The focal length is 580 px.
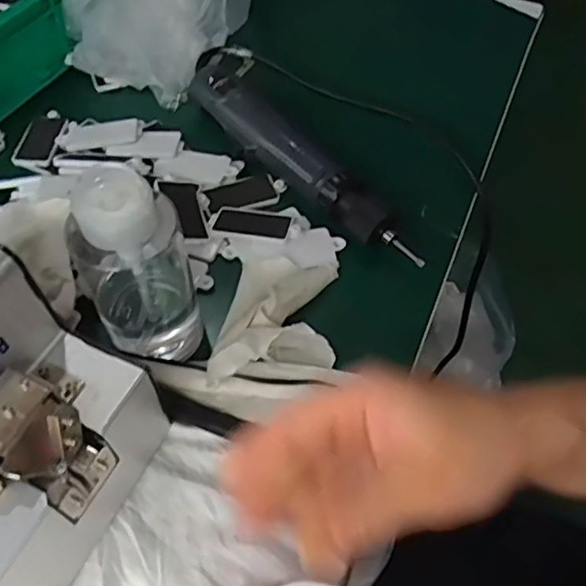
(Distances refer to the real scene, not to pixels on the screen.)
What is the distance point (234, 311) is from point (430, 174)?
20.8 cm

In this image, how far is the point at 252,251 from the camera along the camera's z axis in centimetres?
43.8

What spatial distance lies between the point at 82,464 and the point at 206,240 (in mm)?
201

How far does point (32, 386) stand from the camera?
271mm

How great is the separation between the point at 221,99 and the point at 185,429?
0.933 feet

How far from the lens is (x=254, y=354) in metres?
0.359

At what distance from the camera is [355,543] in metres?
0.224

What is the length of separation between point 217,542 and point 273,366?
111 millimetres

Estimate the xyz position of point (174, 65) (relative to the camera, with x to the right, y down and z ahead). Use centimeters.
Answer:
(-10.9, -20.8, 53.2)

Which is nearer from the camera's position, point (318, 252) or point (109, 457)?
point (109, 457)

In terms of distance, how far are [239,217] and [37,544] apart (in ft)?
0.827

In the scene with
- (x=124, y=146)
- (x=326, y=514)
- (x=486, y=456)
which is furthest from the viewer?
(x=124, y=146)

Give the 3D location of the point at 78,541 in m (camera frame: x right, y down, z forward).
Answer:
(-0.118, 0.136, 0.316)

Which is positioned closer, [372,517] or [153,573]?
[372,517]

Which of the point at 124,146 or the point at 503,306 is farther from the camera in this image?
the point at 503,306

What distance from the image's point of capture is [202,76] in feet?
1.682

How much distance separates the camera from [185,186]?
46.6 centimetres

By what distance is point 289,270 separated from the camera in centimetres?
42.3

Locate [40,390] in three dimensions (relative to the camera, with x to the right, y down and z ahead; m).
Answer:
(-0.118, 0.045, 0.271)

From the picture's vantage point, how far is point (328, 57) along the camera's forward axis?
72.0 centimetres

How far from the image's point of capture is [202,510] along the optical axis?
0.335m

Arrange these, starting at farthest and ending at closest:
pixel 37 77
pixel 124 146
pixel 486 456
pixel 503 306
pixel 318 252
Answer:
pixel 503 306 → pixel 37 77 → pixel 124 146 → pixel 318 252 → pixel 486 456
